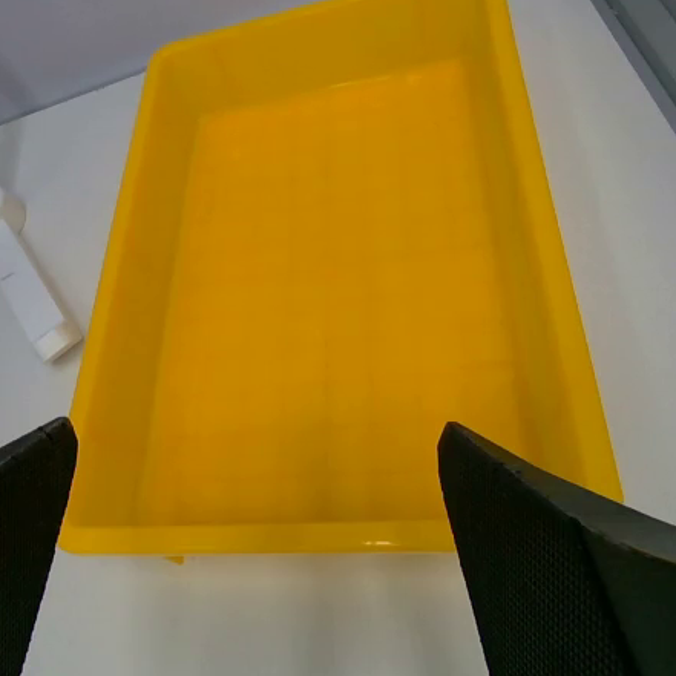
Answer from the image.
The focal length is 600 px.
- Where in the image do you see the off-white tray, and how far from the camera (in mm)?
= not in view
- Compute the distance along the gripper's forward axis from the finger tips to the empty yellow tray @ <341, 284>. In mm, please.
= 191
